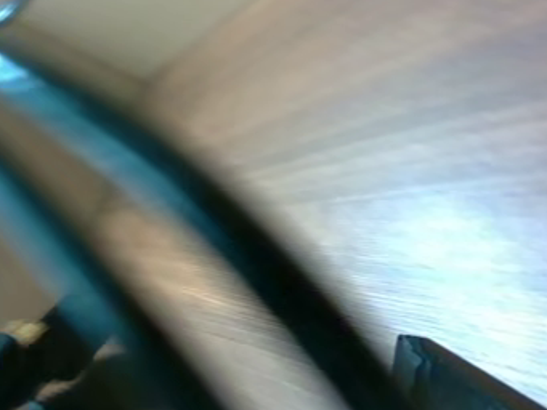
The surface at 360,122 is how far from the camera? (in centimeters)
Around 40.9 cm.
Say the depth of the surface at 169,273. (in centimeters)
58.9 cm, roughly.
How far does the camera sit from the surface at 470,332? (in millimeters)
Roughly 287 mm.
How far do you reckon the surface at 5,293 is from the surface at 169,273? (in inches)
About 16.1 in apart.
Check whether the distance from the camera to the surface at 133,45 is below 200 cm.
yes
